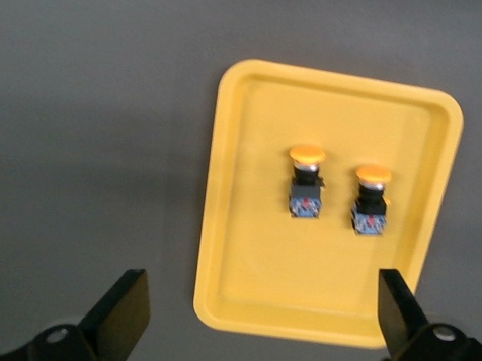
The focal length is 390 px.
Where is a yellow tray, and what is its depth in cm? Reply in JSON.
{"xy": [282, 275], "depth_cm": 50.2}
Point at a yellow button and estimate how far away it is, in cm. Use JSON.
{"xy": [306, 154], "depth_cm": 43.3}
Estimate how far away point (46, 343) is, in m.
0.102
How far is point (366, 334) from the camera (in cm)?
50.2
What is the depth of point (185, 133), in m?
0.454
